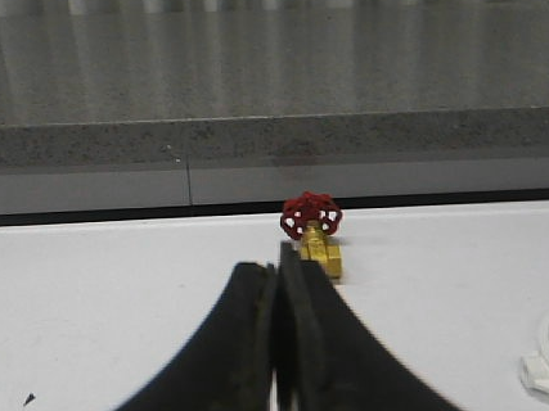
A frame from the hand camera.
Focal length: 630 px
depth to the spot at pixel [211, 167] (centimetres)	58.9
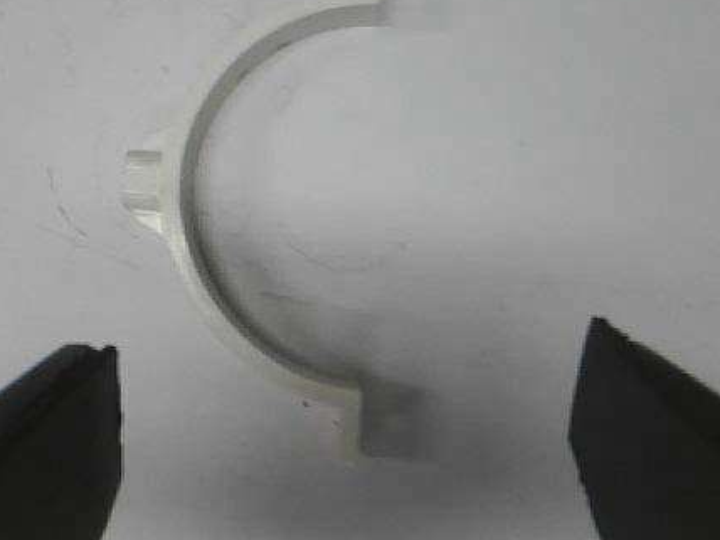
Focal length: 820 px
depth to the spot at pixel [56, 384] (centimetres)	10.0
